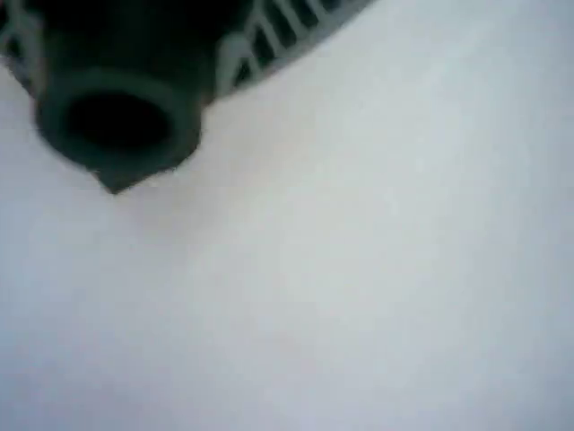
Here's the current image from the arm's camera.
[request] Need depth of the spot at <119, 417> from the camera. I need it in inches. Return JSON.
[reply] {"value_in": 7.6}
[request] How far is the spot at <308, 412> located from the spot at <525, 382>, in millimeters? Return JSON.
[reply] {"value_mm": 100}
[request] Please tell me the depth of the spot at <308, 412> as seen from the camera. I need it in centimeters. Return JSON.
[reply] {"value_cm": 18.8}
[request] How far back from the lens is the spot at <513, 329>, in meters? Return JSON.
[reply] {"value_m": 0.196}
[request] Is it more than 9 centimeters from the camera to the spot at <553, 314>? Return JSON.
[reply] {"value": true}
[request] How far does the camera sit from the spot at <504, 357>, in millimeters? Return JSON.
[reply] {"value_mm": 191}
